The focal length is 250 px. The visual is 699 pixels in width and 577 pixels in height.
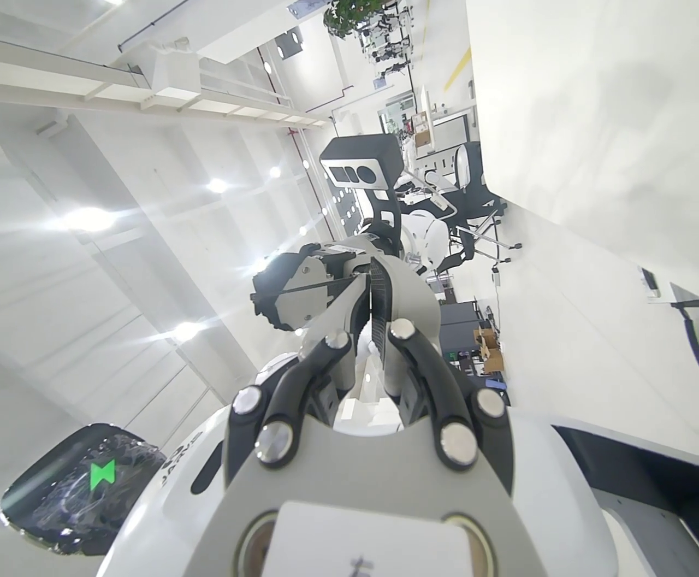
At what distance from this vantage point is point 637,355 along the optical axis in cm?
116.5

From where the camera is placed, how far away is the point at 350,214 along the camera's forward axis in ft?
24.317

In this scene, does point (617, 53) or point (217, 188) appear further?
point (217, 188)

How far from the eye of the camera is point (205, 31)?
12.296 feet

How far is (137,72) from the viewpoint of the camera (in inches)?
153.69

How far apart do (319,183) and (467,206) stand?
5712 millimetres

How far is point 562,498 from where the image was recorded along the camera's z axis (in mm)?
233

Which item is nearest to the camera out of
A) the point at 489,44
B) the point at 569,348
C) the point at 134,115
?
the point at 489,44

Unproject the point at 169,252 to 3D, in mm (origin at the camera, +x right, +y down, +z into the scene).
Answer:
(-3467, -296, 4200)

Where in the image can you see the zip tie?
(323, 283)

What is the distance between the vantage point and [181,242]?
14.120 feet

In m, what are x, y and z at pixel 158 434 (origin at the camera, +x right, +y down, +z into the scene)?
(-3.551, 2.747, 4.077)

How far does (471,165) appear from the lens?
2585 mm

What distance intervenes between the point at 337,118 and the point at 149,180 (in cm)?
453.6

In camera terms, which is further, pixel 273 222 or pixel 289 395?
pixel 273 222

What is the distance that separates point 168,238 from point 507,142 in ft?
17.371

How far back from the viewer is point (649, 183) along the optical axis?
0.174 meters

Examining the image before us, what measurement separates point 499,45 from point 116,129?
227.81 inches
